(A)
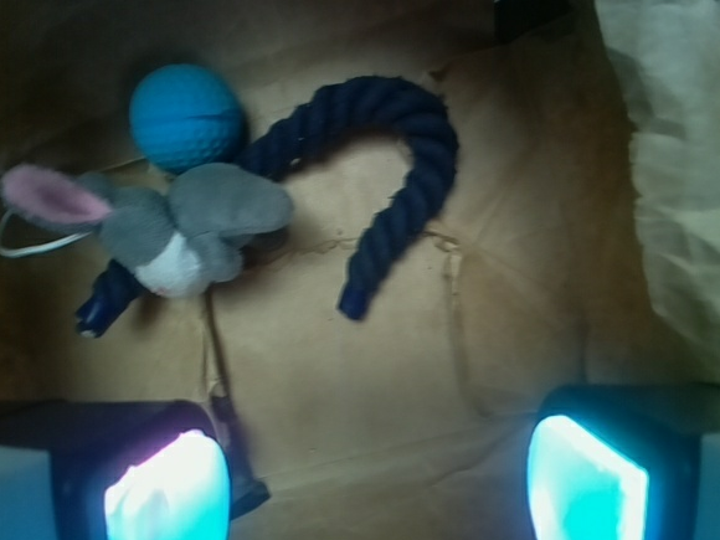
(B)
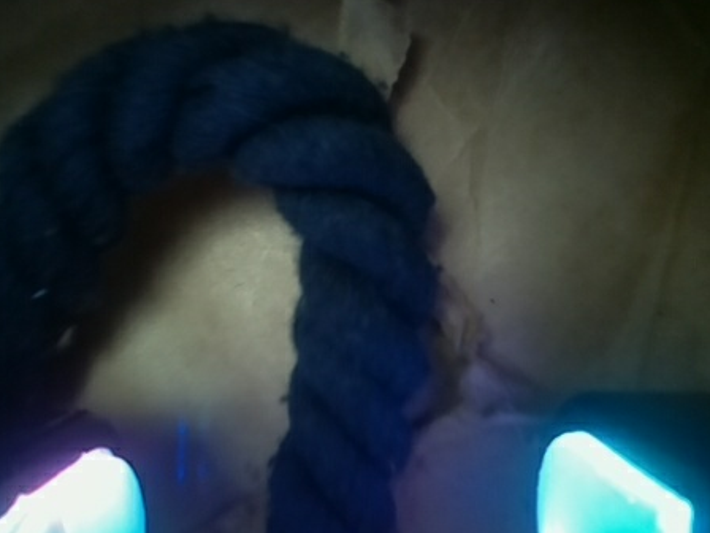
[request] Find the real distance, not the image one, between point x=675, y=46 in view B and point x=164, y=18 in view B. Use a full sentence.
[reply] The Euclidean distance from point x=675, y=46 in view B to point x=164, y=18 in view B measures 7.7 cm.
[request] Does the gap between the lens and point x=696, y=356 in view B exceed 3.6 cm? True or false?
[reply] True
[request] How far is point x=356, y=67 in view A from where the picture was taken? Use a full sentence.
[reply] Point x=356, y=67 in view A appears at a camera distance of 16.9 cm.
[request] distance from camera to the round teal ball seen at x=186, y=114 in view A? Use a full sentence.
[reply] The camera's distance to the round teal ball seen at x=186, y=114 in view A comes out to 14.1 cm.
